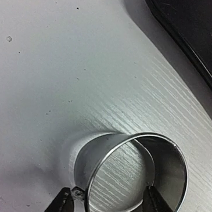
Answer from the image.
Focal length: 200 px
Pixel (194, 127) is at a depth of 16.7 cm.
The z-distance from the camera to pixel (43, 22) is 13.8 cm.
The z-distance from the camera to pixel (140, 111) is 15.4 cm.
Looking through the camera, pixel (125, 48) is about 15.4 cm away.
